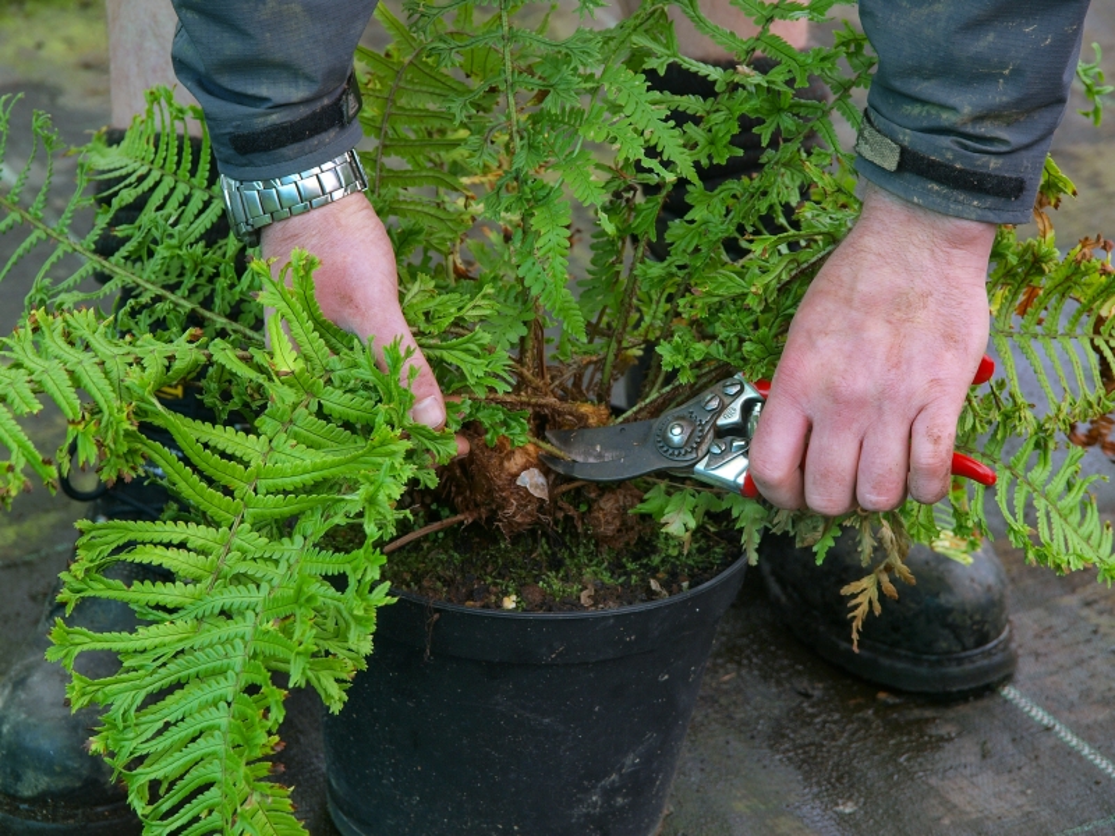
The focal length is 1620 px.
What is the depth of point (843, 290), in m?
0.66
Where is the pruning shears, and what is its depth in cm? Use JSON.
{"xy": [697, 439], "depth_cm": 71.8}
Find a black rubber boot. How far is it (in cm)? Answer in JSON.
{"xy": [908, 626], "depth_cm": 95.4}
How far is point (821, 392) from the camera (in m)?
0.65
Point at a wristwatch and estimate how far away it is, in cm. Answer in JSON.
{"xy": [289, 194], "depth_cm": 68.4}
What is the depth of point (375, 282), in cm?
68.5
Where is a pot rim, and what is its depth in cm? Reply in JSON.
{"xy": [579, 615], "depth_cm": 70.7}
